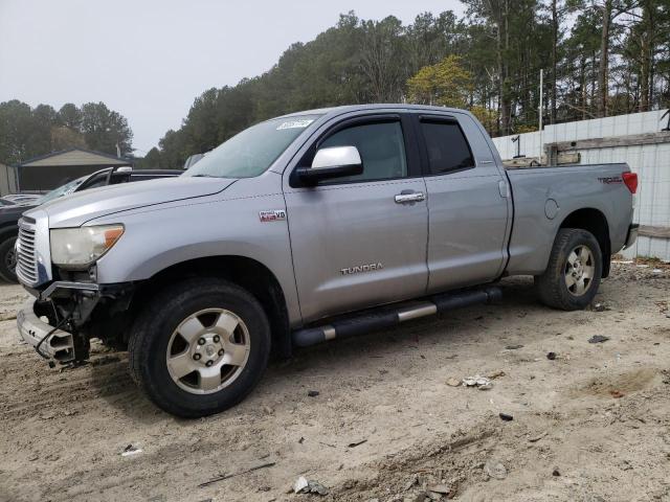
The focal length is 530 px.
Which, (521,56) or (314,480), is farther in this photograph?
(521,56)

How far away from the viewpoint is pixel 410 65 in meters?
48.0

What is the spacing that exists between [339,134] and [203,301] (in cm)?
161

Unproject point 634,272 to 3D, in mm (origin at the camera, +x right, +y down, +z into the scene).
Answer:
(4129, 295, 7336)

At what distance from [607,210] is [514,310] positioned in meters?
1.38

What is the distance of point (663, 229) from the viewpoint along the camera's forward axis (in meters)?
7.71

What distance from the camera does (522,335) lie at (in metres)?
4.80

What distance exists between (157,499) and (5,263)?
7.38 m

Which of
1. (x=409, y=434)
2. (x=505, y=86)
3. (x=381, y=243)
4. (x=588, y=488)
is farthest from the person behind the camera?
(x=505, y=86)

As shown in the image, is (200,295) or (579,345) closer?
(200,295)

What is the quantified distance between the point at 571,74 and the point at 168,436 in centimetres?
4271

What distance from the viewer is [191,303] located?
3.18 meters

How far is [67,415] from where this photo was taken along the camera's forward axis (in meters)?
3.49

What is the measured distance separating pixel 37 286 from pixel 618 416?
357 cm

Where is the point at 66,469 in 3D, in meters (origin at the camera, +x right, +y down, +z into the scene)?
(-1.43, 1.17, 2.85)

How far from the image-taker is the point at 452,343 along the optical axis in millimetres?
4625

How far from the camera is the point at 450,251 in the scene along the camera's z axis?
4.34m

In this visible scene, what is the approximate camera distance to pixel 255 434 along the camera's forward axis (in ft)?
10.2

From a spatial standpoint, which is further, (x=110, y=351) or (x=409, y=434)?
(x=110, y=351)

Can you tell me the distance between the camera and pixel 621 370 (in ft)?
12.7

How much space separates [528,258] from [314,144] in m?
2.40

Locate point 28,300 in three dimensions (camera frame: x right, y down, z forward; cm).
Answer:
(-211, 34, 367)

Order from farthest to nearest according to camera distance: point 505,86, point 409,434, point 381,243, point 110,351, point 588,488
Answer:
point 505,86
point 110,351
point 381,243
point 409,434
point 588,488
